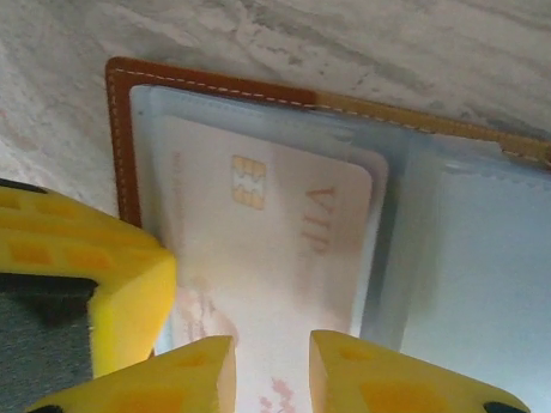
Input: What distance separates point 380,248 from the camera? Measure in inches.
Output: Looks like 3.7 in.
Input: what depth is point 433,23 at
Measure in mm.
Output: I'd say 80 mm.
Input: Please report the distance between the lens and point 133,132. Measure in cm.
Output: I'd say 12.0 cm.
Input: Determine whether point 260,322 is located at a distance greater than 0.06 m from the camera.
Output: Yes.
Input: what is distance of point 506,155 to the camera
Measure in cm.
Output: It's 8.0 cm away.
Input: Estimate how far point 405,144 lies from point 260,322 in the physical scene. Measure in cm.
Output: Around 5.9 cm.
